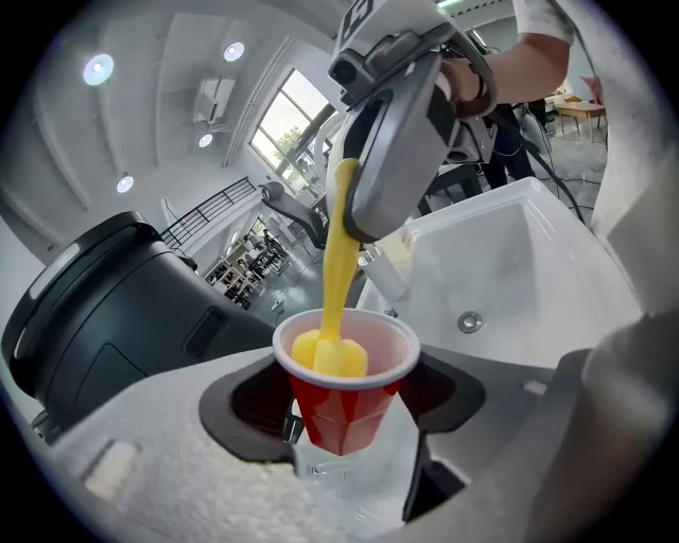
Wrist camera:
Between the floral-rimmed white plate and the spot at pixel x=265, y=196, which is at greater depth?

No floral-rimmed white plate in view

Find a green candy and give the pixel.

No green candy visible

is there a red cup here
Reply YES or NO.

YES

Point to a drain, then give the depth in centimeters.

x=467, y=322, 31.7 cm

